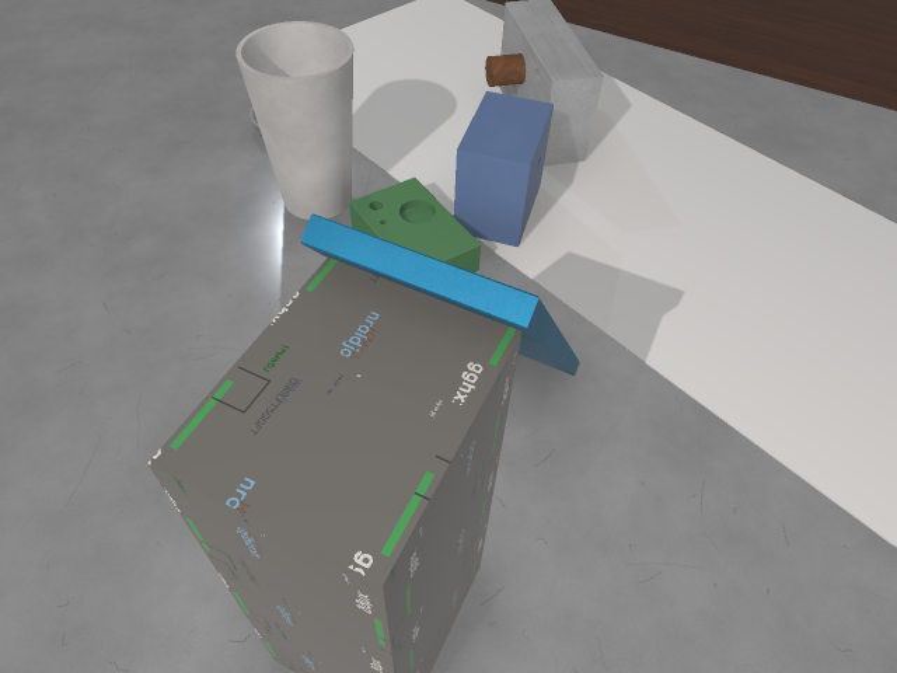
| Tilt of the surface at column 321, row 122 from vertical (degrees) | 5 |
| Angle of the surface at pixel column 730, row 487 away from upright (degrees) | 90 |
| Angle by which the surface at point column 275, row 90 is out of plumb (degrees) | 6 |
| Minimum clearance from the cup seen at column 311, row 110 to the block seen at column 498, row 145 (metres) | 0.07 |
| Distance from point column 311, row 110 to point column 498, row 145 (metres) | 0.11 |
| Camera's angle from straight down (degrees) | 39 |
